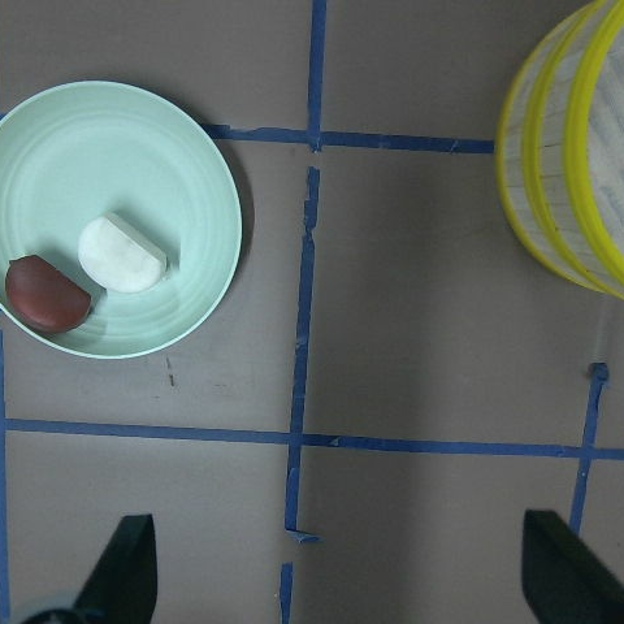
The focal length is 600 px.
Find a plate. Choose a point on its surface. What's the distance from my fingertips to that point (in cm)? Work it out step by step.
Where the fingertips would meet: at (334, 530), depth ≈ 16.0 cm
Plate: at (102, 144), depth ≈ 44.6 cm
Ahead = object depth - fingertip depth = 44.6 - 16.0 = 28.6 cm
Right of the fingertips ≈ -15.0 cm
Down from the fingertips ≈ -18.3 cm
Total distance = sqrt(ahead^2 + right^2 + down^2) = sqrt(28.6^2 + (-15.0)^2 + (-18.3)^2) = 37.1 cm
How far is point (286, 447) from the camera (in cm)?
49.4
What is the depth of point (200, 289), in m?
0.456
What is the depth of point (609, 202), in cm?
36.0
